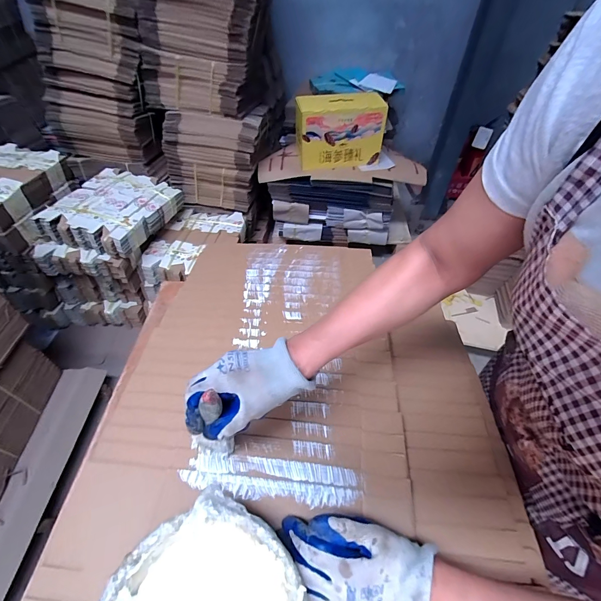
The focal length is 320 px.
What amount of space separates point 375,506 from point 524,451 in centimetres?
19.4

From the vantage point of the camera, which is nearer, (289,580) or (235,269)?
(289,580)

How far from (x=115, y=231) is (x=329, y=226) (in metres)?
1.028

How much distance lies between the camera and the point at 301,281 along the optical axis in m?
0.706

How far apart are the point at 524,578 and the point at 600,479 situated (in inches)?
10.29

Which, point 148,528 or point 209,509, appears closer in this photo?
point 209,509

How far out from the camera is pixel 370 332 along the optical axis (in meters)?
0.370

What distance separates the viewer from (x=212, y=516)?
33.3 cm

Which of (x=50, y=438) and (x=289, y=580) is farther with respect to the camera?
(x=50, y=438)

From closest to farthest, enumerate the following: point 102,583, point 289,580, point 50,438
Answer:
point 289,580
point 102,583
point 50,438

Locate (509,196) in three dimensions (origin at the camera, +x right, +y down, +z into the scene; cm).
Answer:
(17.2, -8.6, 26.4)

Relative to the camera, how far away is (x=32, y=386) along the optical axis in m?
1.142

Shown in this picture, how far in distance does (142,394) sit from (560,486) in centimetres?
56.1

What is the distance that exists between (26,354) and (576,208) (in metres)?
1.443

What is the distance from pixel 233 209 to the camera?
1.690 metres

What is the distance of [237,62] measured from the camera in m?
1.311

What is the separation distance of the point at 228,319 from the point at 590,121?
54.2 cm

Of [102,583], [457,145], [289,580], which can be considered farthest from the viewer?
[457,145]

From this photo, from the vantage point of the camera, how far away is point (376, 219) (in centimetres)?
168.1

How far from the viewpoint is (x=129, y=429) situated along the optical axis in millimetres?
464

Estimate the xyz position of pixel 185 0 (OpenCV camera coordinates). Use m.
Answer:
(-0.406, -1.059, 1.130)

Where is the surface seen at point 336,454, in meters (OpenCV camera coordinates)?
(0.050, 0.211, 0.438)

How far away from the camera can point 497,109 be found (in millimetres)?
2016
